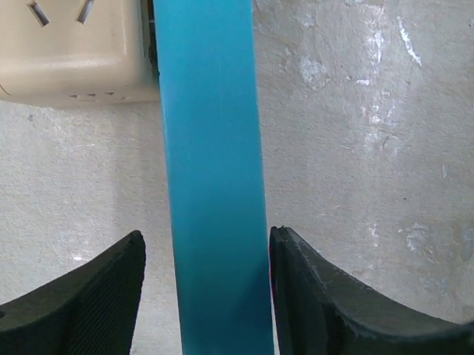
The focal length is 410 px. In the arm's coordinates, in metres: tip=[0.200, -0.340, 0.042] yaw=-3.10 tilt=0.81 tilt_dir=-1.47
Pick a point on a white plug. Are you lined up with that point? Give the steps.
White plug: at (52, 33)
Where the gripper would land if lowered vertically: (212, 234)
Offset right in the image ≈ -0.043 m
Offset up in the image ≈ 0.064 m
Image right, in the arm's axes = (cos(yaw), sin(yaw)) = (cos(-3.10), sin(-3.10)) = (-0.999, -0.042)
Image up, in the arm's axes = (-sin(yaw), cos(yaw)) = (0.042, -0.999)
Move = offset right × image right + offset up × image up = -0.043 × (-0.999, -0.042) + 0.064 × (0.042, -0.999) = (0.046, -0.062) m
New position = tip + move = (0.200, -0.340) + (0.046, -0.062) = (0.246, -0.402) m
Distance to move = √(0.046² + (-0.062)²) = 0.077 m
Lined up (within 0.02 m)? 0.077 ≥ 0.02, so no
